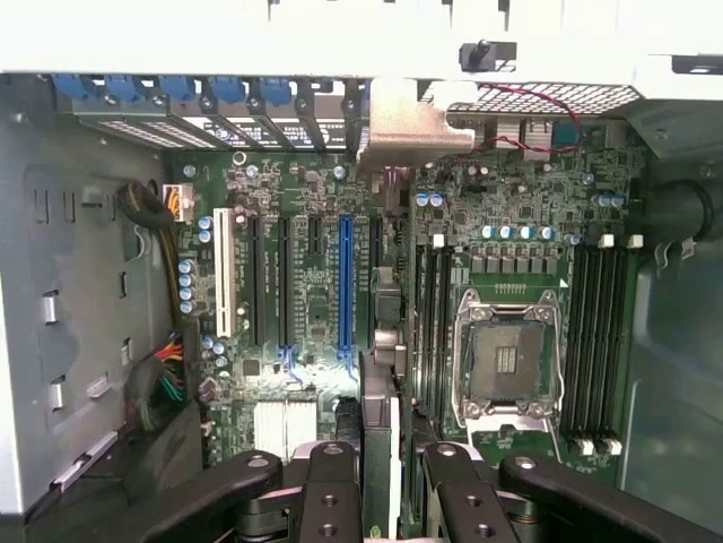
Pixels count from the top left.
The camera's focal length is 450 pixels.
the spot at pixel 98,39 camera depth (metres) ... 0.14
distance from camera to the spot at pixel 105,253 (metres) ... 0.23
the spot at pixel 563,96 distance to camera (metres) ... 0.21
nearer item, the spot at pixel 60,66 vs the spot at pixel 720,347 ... spot at pixel 60,66
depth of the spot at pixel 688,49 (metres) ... 0.16
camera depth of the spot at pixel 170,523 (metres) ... 0.08
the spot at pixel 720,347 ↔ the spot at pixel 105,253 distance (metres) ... 0.34
